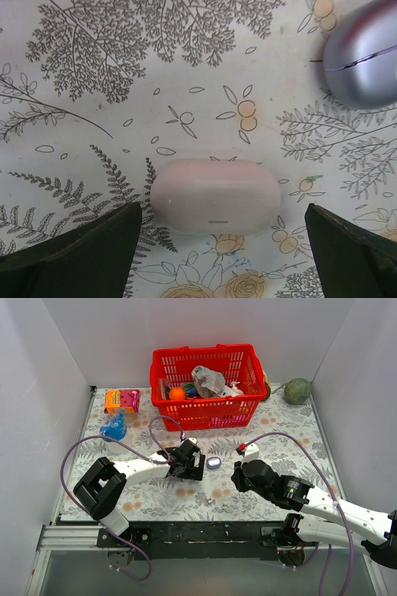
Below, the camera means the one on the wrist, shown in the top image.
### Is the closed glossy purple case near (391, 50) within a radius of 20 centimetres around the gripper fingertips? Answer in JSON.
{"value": true}

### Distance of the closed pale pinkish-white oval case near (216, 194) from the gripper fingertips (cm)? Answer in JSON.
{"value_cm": 1.3}

